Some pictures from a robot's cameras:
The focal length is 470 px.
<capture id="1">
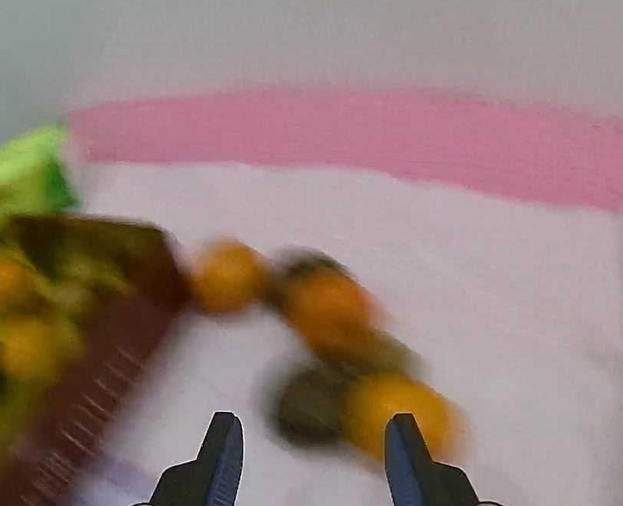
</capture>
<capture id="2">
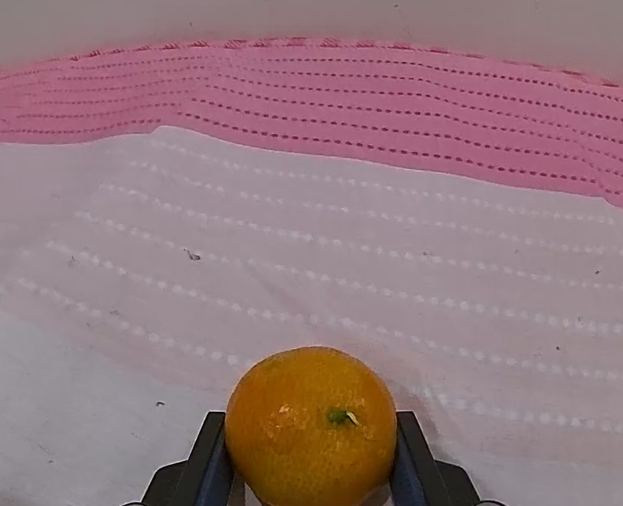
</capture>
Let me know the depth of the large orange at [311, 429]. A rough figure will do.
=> 9cm
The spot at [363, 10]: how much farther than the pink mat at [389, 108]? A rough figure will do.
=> 6cm
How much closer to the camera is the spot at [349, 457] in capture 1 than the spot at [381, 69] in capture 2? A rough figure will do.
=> 11cm
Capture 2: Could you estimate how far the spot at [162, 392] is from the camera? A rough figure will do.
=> 13cm
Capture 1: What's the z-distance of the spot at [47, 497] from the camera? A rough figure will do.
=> 16cm
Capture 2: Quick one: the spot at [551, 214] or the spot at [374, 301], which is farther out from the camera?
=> the spot at [551, 214]
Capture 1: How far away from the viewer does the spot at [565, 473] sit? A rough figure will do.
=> 16cm
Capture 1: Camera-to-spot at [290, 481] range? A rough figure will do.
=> 17cm
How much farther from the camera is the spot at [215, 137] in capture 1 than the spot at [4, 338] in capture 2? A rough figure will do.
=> 30cm
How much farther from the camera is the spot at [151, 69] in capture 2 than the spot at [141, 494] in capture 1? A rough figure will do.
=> 14cm
